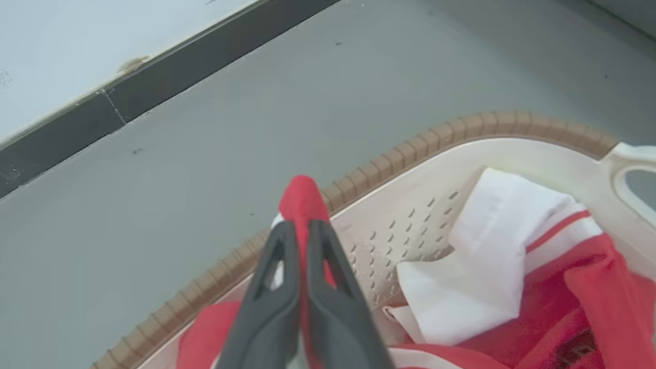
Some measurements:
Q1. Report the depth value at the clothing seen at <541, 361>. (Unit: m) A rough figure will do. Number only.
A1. 0.21

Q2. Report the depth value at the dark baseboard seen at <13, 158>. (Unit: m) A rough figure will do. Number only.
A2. 0.36

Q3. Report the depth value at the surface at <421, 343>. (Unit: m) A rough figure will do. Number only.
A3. 0.24

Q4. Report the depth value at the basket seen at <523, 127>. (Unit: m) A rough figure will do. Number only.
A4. 0.20

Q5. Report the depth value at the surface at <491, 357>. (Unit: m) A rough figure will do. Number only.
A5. 0.23

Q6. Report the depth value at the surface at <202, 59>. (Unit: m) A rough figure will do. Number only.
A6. 0.42

